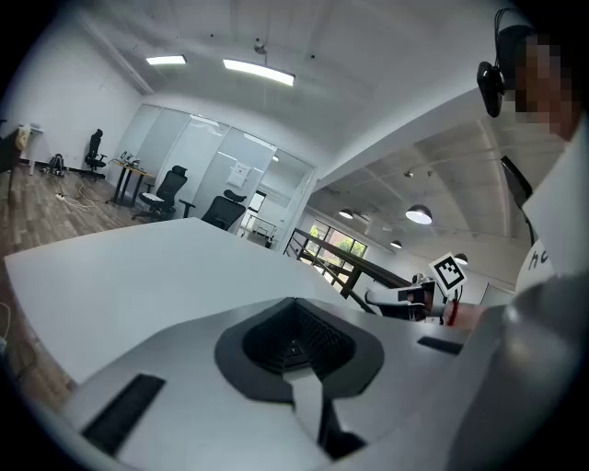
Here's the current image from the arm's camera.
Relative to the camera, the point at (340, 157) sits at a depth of 2258 millimeters.
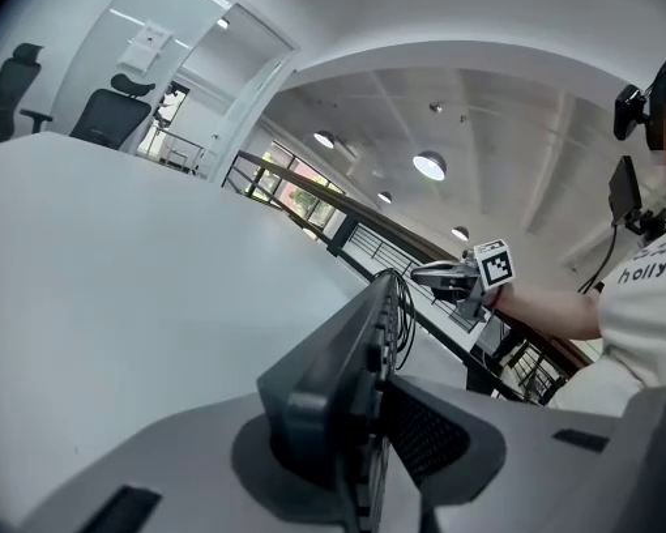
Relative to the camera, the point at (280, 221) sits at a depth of 789 millimeters.
